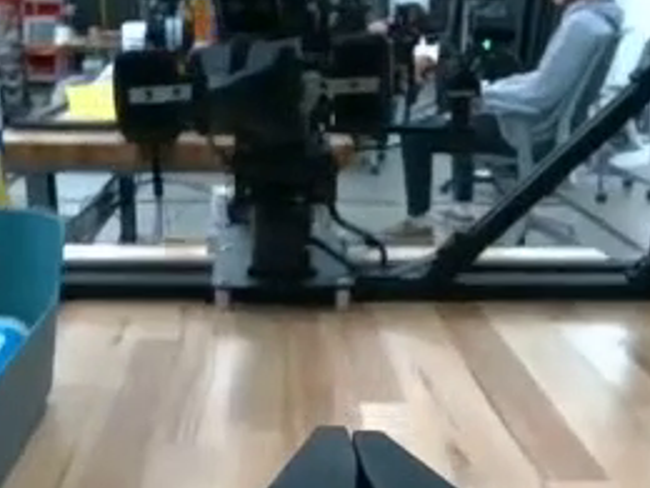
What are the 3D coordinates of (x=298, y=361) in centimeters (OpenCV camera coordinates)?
(-2.0, 8.9, 60.4)

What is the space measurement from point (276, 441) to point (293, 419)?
32mm

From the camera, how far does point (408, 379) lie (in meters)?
0.578

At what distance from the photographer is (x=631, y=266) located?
0.766m

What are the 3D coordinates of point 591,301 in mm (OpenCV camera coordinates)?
(241, 53, 743)

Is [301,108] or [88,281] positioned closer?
[301,108]

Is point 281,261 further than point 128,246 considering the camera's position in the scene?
No

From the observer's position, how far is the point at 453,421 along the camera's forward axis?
51.5 cm

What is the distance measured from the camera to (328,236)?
78.3cm

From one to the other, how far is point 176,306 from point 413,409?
27.0 centimetres

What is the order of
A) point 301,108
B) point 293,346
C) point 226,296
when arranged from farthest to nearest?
1. point 226,296
2. point 293,346
3. point 301,108

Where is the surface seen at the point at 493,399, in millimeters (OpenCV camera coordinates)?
(115, 106, 549)

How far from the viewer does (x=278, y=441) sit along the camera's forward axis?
1.588 ft

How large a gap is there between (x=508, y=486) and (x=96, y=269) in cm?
46.4

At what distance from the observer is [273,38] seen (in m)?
0.566

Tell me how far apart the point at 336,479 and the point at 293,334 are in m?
0.571

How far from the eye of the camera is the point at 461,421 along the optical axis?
0.516 m

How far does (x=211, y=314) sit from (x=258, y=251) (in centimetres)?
7.4

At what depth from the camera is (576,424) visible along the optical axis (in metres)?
0.515

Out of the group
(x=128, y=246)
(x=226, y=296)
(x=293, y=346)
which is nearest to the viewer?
(x=293, y=346)

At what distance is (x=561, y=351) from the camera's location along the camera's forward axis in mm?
631

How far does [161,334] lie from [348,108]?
0.777 ft

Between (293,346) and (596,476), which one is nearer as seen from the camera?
(596,476)
